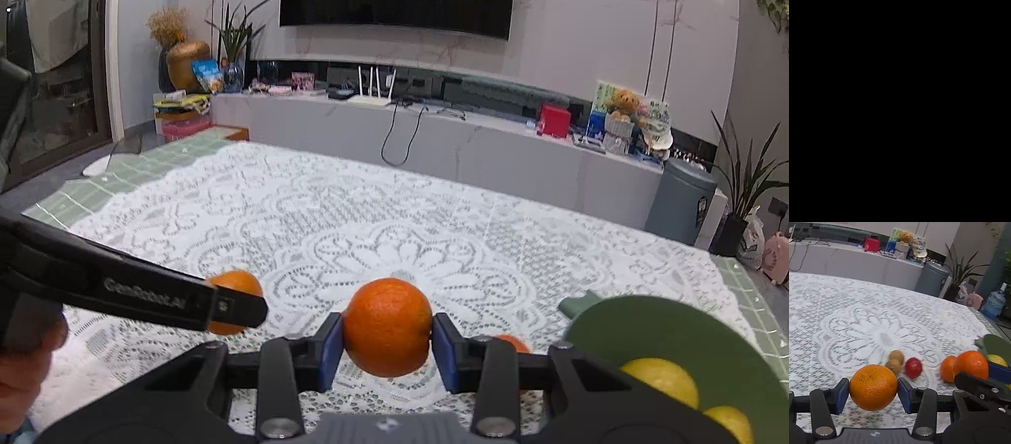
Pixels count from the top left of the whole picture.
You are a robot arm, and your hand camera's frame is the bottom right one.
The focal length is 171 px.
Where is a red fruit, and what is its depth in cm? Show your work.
Position in the image: (913, 367)
Endpoints: (905, 362), (921, 374)
Apparent size = √((921 - 905)² + (374 - 362)²) = 20 px
True size ≈ 3.1 cm
Distance = focal length · true size / apparent size = 171 · 3.1 / 20 = 26.5 cm
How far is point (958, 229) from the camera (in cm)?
151.3
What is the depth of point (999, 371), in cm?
15.1
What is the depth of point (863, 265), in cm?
145.6
